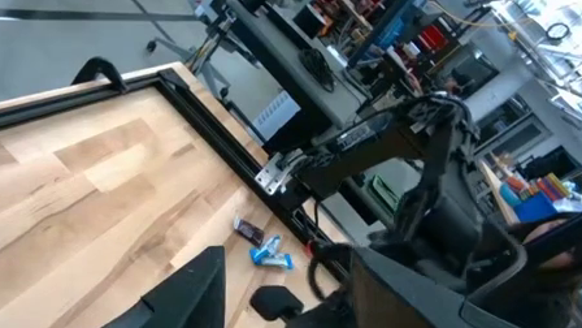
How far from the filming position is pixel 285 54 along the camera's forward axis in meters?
1.180

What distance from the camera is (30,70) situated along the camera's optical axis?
185.0 cm

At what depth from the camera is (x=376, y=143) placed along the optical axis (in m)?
0.686

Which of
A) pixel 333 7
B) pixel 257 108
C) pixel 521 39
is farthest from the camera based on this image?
pixel 521 39

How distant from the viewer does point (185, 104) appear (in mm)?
868

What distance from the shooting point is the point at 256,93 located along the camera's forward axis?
3351 mm

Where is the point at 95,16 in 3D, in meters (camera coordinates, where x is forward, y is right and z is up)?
(2.577, -1.224, 0.923)

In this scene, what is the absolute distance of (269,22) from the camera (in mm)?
1261

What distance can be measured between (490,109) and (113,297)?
17.307 feet

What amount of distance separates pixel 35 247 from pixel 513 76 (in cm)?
539.2

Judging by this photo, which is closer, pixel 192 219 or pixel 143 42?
pixel 192 219

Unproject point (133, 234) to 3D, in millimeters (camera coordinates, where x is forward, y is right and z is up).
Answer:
(560, -219, -98)

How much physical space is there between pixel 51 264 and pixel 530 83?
17.838 ft

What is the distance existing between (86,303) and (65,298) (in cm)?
2.4

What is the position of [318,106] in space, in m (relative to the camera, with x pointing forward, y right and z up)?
(1.142, 0.071, 0.152)

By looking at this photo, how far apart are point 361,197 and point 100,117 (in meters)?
0.726

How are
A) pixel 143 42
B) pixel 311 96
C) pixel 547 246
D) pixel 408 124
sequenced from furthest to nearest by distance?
pixel 143 42 → pixel 311 96 → pixel 547 246 → pixel 408 124

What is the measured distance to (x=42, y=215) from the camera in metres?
0.473

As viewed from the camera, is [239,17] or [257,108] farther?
[257,108]

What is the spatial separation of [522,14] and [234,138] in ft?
16.572

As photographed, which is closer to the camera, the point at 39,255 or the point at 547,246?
the point at 39,255

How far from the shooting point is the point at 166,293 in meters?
0.074

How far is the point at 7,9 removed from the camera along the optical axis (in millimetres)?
2013
